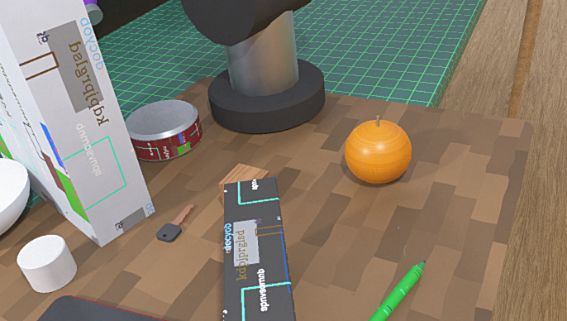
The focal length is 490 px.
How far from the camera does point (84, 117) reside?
0.38m

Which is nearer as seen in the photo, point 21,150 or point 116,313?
point 116,313

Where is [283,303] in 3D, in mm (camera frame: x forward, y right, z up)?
(255, 0, -74)

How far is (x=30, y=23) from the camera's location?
33.1cm

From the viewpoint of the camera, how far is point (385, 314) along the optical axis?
13.38 inches

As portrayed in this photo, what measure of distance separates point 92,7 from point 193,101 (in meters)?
0.22

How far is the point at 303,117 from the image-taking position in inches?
22.15

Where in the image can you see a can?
[164,130]

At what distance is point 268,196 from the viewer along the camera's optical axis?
32.7 cm

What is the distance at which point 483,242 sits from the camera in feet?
1.29

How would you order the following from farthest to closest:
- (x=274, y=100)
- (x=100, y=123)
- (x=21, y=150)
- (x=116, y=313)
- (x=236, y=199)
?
(x=274, y=100) > (x=21, y=150) > (x=100, y=123) > (x=116, y=313) > (x=236, y=199)

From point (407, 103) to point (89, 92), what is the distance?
36.1 centimetres

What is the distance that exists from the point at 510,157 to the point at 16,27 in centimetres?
43.4

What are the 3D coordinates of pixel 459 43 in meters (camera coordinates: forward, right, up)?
(0.706, 0.248, 0.165)

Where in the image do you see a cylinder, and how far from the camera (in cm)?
(47, 263), 38.3 cm

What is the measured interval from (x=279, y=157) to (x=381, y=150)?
4.97 inches

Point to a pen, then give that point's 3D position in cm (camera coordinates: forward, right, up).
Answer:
[383,312], at (34.0, 6.9, -10.5)

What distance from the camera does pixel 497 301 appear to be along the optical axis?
3.617ft

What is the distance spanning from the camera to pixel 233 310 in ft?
0.83

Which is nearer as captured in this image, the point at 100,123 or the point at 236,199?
the point at 236,199
